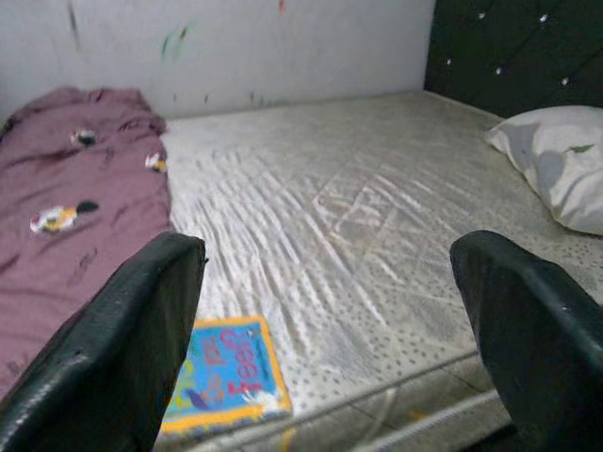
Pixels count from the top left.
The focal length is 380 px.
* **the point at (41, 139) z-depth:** 1.136 m
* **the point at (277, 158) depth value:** 0.974 m
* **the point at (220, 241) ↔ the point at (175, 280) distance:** 0.623 m
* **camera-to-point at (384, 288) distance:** 0.576 m
